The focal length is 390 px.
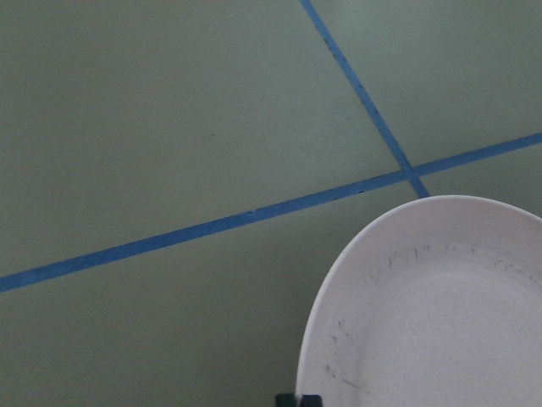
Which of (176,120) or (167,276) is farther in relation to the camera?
(176,120)

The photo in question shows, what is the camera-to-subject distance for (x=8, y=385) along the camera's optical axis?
21.4 centimetres

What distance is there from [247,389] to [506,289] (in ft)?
0.55

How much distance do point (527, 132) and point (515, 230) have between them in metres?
0.16

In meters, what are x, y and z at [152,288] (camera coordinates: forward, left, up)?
(0.248, 0.075, -0.052)

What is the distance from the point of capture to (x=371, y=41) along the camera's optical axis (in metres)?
0.39

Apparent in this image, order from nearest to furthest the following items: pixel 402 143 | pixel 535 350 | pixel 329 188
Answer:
pixel 535 350 → pixel 329 188 → pixel 402 143

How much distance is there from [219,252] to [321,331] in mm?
95

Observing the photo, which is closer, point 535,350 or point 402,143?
point 535,350

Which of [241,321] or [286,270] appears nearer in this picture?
[241,321]

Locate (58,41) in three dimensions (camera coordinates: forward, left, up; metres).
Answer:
(0.346, 0.187, 0.145)

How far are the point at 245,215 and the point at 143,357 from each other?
0.11m

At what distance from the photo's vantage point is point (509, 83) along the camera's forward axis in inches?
15.05

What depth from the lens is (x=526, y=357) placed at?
226mm

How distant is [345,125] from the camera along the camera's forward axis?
1.093 ft

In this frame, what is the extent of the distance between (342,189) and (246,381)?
0.498 ft

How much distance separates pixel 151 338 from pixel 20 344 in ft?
0.24

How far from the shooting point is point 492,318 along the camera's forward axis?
23.3 cm

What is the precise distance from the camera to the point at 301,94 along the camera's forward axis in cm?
34.5

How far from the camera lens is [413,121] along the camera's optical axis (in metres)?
0.34

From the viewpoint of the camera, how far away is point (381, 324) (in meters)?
0.22

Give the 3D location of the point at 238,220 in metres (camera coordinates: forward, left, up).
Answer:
(0.278, 0.023, -0.011)

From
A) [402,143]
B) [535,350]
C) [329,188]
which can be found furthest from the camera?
[402,143]
